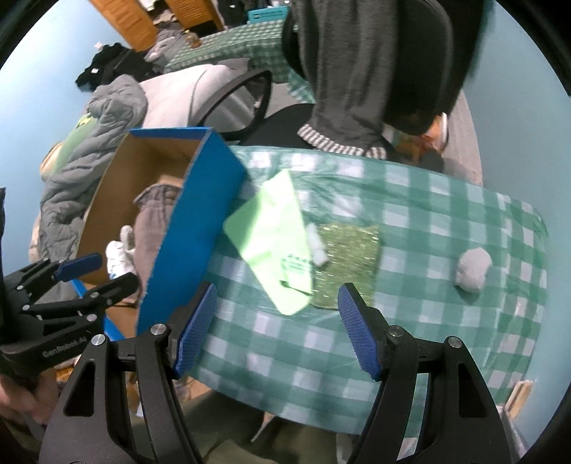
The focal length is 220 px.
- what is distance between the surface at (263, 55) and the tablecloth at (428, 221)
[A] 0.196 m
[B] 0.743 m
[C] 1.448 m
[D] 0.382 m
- C
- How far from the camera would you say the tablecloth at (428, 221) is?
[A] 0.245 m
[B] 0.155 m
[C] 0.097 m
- A
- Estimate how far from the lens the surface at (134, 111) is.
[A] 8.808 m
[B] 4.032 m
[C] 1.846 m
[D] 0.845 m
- D
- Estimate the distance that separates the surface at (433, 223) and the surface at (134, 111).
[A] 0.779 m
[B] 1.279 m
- B
